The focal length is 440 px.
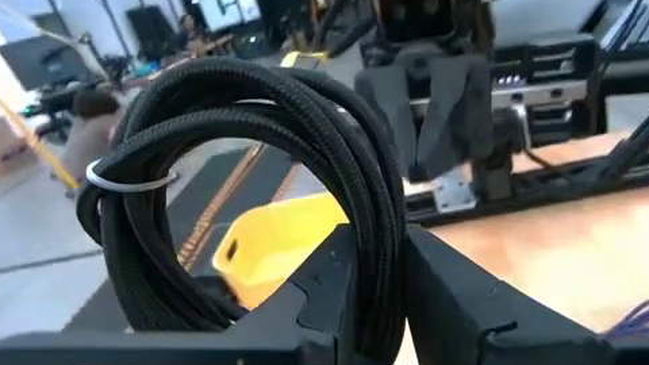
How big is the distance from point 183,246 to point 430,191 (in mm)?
2311

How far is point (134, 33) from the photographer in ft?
16.370

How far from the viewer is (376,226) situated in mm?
94

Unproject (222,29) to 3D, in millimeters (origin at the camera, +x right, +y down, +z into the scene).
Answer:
(-1281, -1933, 5512)

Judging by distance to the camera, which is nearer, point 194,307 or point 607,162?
point 194,307

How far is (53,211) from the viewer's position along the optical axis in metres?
4.088

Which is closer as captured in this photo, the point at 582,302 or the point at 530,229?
the point at 582,302

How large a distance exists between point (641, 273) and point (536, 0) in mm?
943

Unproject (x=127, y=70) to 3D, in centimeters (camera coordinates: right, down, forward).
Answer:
(-216.9, -123.3, 486.0)

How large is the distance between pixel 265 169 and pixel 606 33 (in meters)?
2.818

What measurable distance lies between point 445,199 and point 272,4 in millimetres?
5641

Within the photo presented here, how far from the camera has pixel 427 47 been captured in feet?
0.838

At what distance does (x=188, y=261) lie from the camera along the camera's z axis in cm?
251.7

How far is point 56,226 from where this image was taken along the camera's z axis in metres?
3.690

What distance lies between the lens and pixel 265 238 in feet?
2.056

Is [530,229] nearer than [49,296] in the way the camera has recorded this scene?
Yes

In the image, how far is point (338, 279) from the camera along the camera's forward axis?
76 mm
